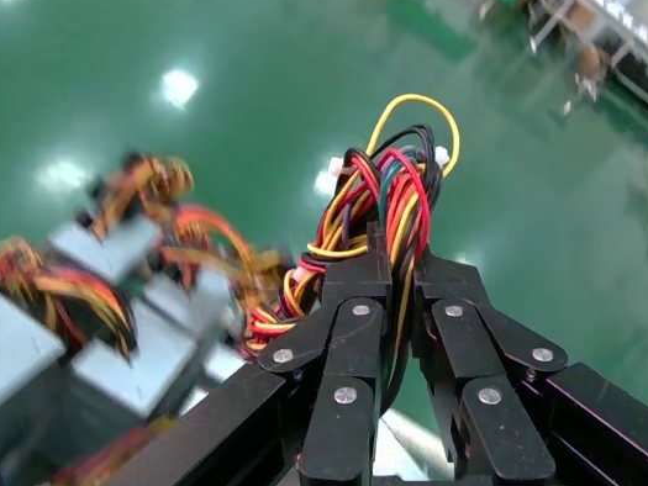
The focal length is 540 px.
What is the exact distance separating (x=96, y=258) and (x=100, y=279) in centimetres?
2.1

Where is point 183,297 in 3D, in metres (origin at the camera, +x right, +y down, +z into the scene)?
(-0.123, 0.048, 0.485)

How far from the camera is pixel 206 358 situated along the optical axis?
46.8 cm

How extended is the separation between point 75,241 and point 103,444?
0.551 feet

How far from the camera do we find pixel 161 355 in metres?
0.44

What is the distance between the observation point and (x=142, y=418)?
40.9 cm

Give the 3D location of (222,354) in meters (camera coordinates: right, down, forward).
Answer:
(-0.085, 0.095, 0.467)

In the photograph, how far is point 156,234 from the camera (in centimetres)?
51.5

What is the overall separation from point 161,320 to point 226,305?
0.06 m

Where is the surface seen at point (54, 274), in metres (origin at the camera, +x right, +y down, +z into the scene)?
(-0.212, 0.025, 0.439)

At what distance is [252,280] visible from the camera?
1.522 ft

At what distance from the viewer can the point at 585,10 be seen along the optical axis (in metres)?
5.88

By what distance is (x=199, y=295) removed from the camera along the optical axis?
0.49 metres

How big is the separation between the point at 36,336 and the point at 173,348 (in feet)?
0.33

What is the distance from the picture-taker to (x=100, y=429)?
432mm

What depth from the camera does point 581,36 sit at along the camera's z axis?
602.9 cm
